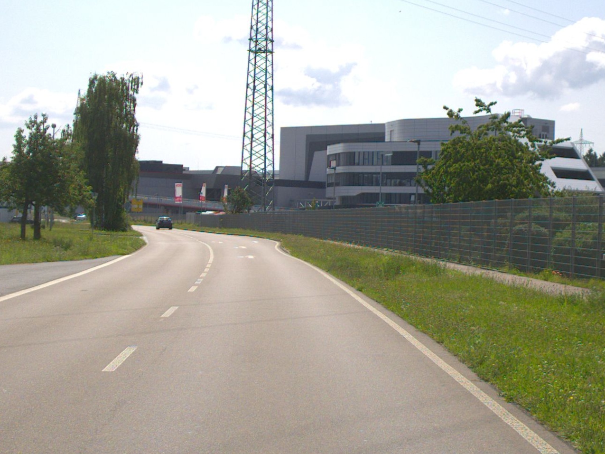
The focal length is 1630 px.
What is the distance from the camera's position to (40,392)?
46.3ft

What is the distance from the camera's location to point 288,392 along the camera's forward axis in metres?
14.1

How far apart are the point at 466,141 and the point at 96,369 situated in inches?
1827

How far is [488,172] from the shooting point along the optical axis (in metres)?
60.3

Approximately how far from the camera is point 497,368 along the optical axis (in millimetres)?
16413

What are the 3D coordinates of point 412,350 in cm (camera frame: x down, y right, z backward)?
(142, 128, -1884)

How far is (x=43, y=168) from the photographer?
74.1m

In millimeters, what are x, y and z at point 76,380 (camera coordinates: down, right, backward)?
(1410, -2100, -15032)

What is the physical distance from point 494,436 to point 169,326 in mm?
11265

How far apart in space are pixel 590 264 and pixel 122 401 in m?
26.9

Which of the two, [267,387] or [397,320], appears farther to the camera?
[397,320]

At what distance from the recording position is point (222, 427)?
1179 cm

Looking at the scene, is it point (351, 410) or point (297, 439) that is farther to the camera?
point (351, 410)

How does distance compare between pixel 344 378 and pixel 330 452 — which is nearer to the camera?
pixel 330 452

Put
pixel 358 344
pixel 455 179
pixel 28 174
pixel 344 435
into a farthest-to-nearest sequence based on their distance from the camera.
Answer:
pixel 28 174, pixel 455 179, pixel 358 344, pixel 344 435

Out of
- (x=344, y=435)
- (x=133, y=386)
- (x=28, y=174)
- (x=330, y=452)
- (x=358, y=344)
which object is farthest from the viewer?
(x=28, y=174)

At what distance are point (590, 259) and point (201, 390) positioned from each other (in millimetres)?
25857

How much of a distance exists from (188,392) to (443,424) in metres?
2.91

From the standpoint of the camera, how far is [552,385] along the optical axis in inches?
562

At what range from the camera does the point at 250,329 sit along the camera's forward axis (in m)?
21.7

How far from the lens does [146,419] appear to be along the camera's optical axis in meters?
12.2

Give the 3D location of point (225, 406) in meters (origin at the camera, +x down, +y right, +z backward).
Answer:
(1.43, -0.62, -13.03)

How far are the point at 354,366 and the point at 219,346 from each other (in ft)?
9.41
